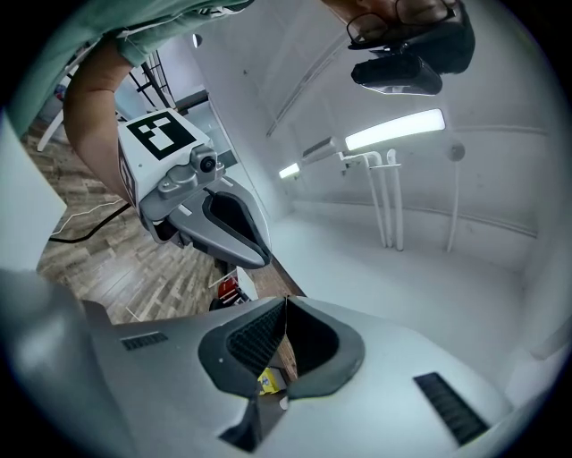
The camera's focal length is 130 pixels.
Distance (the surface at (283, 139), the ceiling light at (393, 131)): 2.62 metres
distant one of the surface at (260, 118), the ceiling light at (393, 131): the surface at (260, 118)
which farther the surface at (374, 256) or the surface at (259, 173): the surface at (259, 173)
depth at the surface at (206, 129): 2.83 metres
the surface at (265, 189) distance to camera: 3.70 metres
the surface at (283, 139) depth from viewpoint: 2.84 metres
